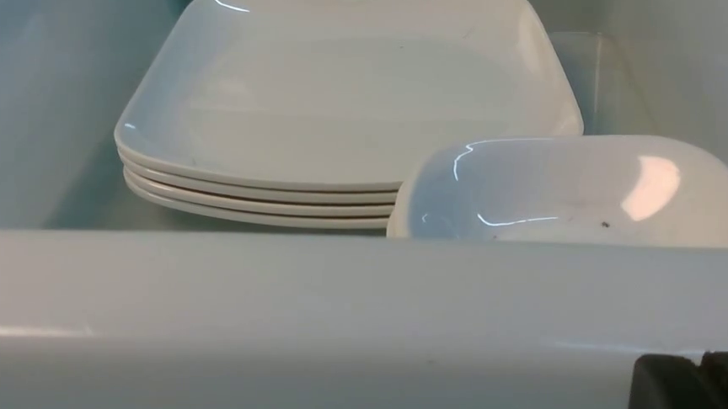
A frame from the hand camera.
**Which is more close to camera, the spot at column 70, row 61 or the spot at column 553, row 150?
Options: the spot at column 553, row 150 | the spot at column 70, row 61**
the spot at column 553, row 150

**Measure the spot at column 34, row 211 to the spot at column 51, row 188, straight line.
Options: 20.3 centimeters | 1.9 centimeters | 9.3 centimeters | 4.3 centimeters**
1.9 centimeters

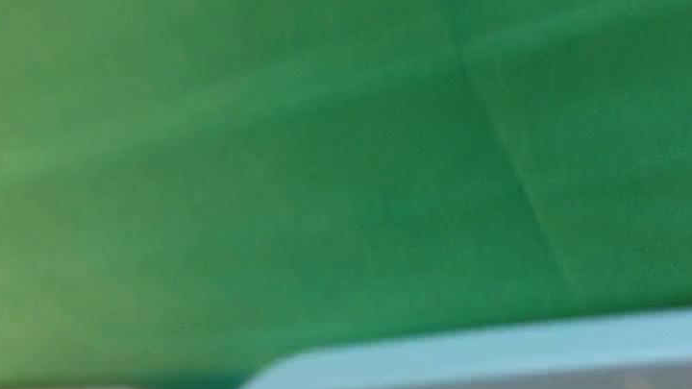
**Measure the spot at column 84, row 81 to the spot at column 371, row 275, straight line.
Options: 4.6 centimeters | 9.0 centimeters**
9.0 centimeters

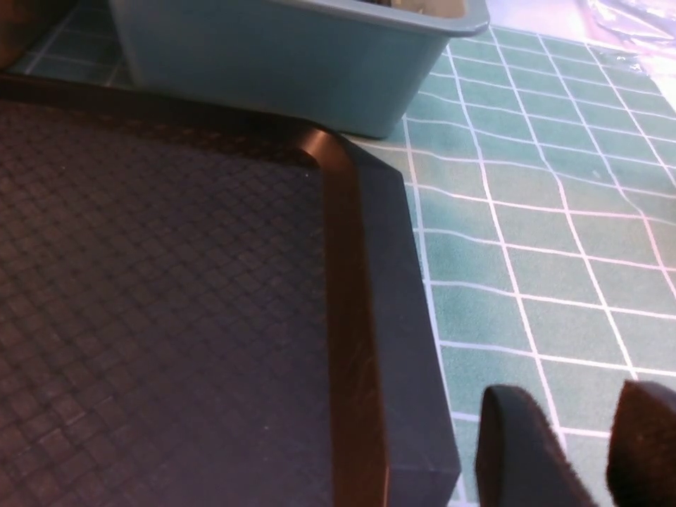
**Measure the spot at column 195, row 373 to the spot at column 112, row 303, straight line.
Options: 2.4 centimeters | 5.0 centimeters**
5.0 centimeters

